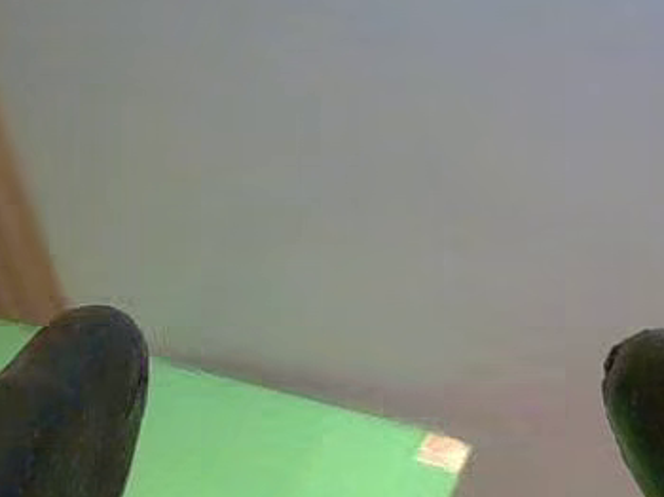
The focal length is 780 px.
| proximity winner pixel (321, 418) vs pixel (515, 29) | pixel (515, 29) |
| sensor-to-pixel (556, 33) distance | 38.9 centimetres |
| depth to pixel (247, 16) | 44.3 centimetres |
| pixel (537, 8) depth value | 38.6 centimetres |
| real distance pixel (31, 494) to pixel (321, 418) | 46.7 centimetres |
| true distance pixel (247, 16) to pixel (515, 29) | 14.9 centimetres |
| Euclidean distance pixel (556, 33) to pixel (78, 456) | 36.5 centimetres |
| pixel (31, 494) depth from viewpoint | 6.5 centimetres |
